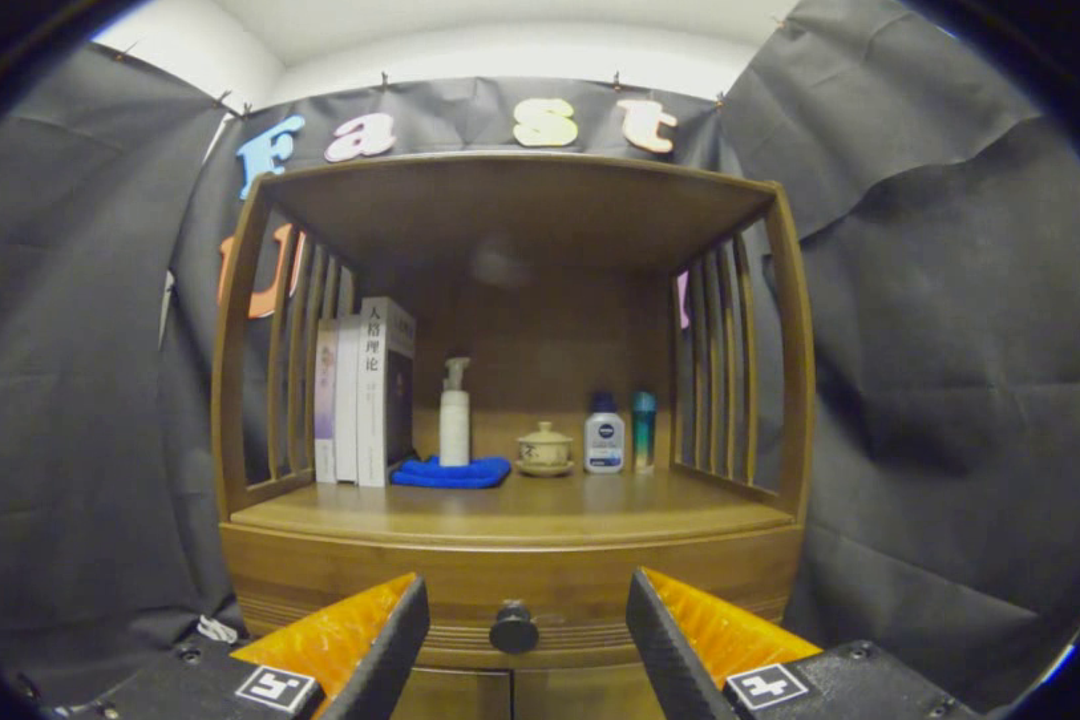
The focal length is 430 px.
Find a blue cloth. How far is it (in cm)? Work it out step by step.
Pixel: (481, 474)
Opposite edges: (396, 471), (508, 473)
Apparent span = √((508 - 396)² + (473 - 471)²) = 112 px
Real span ≈ 14.5 cm
Depth = focal length · real span / apparent span = 430 · 14.5 / 112 = 55.7 cm
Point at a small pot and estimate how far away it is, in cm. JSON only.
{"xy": [546, 448], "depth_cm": 60.8}
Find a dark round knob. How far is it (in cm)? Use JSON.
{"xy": [516, 631], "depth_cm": 28.8}
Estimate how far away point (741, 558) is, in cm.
32.6
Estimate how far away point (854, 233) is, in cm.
63.1
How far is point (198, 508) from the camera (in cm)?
92.2
